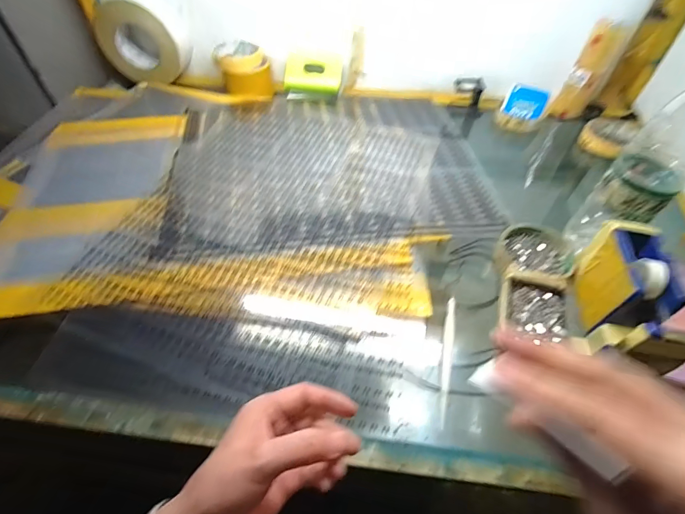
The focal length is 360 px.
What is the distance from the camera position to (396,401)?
12.43 inches

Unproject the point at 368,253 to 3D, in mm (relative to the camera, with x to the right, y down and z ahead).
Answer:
(31, -4, 419)

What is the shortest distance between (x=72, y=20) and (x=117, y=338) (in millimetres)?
871

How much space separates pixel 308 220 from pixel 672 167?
0.389 meters

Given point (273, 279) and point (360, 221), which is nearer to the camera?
point (273, 279)

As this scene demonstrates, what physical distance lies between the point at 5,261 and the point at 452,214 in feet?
1.747

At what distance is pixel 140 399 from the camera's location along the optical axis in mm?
326

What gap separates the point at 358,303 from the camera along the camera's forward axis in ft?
1.223

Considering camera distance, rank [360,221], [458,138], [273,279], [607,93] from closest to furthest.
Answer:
[273,279], [360,221], [458,138], [607,93]

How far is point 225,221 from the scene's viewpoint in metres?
0.451

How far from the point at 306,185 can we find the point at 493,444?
0.372 m

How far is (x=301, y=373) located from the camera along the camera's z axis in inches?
13.10

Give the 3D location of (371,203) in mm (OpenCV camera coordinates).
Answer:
(39, -71, 476)

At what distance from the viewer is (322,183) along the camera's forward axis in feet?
1.660

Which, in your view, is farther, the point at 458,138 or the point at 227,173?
the point at 458,138

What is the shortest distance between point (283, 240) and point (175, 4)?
0.519 metres

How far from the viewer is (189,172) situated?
51.8 centimetres

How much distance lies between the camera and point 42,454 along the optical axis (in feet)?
3.056

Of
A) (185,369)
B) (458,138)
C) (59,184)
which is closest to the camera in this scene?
(185,369)

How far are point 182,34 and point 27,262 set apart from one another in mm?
484

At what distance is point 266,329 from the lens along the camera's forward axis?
1.166 ft

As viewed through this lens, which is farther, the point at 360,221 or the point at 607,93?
the point at 607,93

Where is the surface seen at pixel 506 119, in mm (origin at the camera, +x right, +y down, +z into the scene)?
(285, -239, 626)
